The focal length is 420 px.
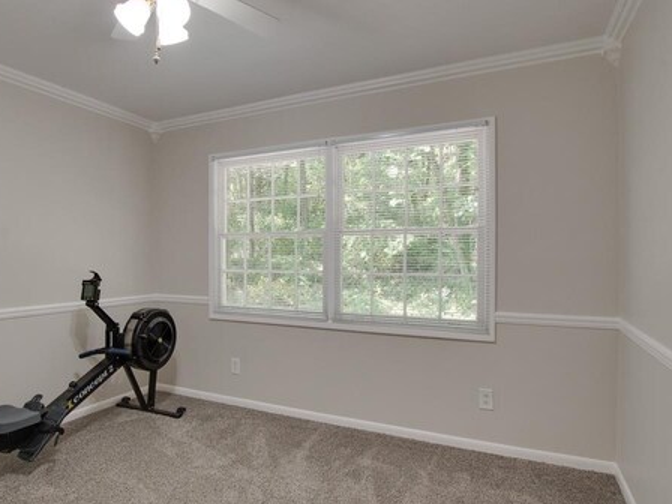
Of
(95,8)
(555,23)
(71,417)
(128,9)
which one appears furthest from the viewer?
(71,417)

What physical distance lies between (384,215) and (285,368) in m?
1.42

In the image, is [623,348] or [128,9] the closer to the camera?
[128,9]

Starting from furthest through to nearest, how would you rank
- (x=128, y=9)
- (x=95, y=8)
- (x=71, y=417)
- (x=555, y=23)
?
(x=71, y=417)
(x=555, y=23)
(x=95, y=8)
(x=128, y=9)

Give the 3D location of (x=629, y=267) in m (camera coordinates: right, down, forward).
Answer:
(1.47, 0.08, 2.33)

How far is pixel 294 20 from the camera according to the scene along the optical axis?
7.37ft

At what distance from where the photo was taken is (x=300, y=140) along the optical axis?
131 inches

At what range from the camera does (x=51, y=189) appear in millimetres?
2932

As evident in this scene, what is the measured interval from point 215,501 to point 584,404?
2.16m

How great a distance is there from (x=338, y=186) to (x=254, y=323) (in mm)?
1305

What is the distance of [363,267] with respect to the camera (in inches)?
125

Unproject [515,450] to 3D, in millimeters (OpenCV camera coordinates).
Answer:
(1092, 1235, 2741)

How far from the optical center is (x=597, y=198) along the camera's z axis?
2.62 m

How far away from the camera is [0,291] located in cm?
260

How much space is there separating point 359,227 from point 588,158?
1.44 metres

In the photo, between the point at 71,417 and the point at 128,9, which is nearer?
the point at 128,9

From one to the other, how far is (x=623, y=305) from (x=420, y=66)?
184cm

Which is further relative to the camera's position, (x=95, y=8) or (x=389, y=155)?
(x=389, y=155)

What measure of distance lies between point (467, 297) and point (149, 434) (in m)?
2.39

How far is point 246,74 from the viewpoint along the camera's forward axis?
2.87 m

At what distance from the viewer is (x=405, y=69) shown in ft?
9.55

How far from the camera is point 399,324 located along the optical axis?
3.06 m

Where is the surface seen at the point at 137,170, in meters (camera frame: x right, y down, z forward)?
(-1.82, -0.74, 3.69)
